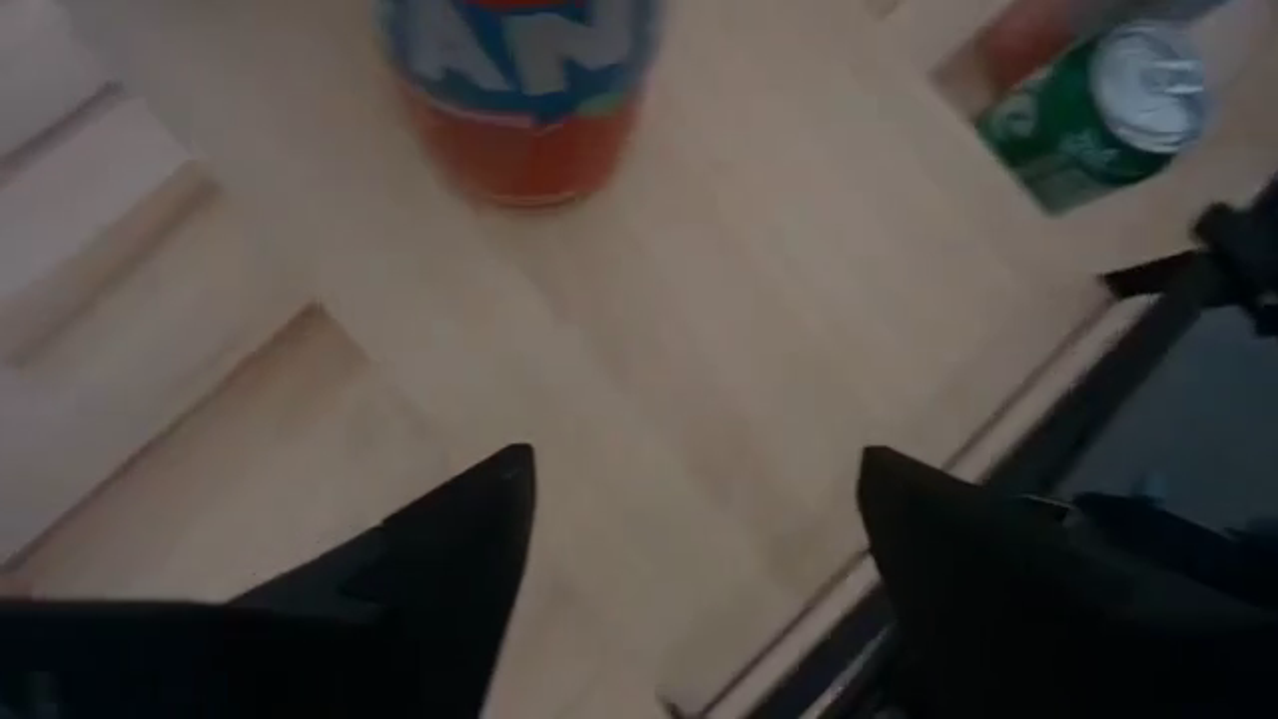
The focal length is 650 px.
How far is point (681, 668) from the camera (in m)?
0.19
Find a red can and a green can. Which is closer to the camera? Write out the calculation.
Red can: at (522, 68), depth ≈ 13.1 cm
Green can: at (1089, 128), depth ≈ 25.7 cm
Comparison: 13.1 < 25.7
Closer to the camera: red can
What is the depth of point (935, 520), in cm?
8.3
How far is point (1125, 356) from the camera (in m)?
0.18
